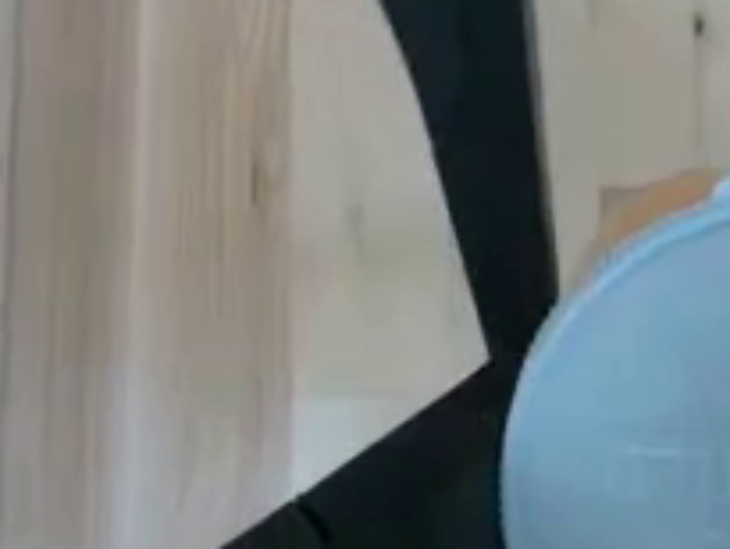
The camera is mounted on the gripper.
Is the point at (592, 386) less than 3.8cm out from the lens? (yes/no)
Answer: no
Is the point at (393, 326) less than 20cm out from the lens? (yes/no)
Answer: no
Is the point at (133, 115) less than 86cm out from the lens? (yes/no)
Answer: yes
